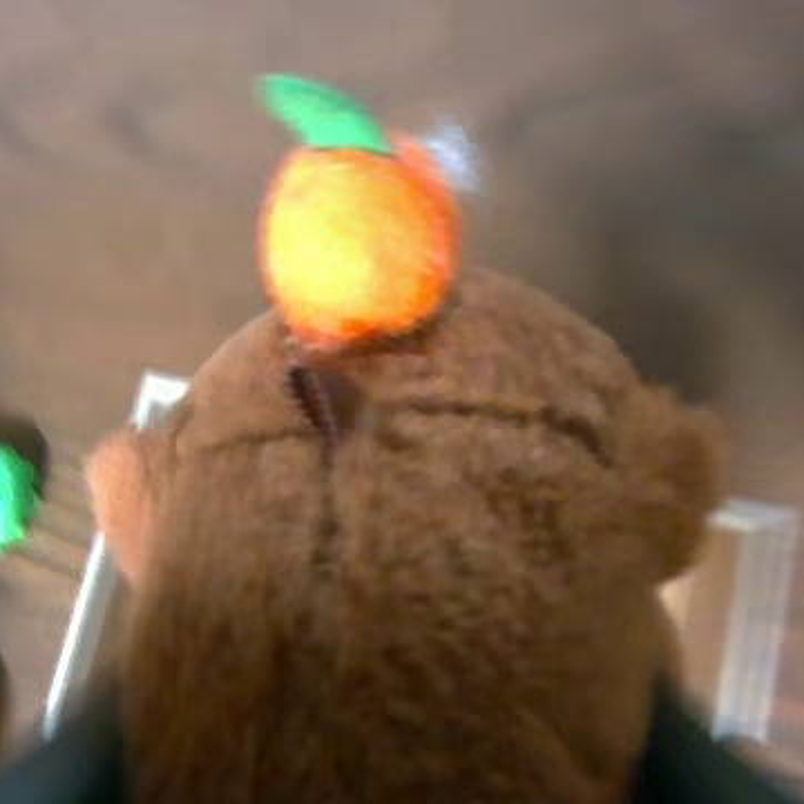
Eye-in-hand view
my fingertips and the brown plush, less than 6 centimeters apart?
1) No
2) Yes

2

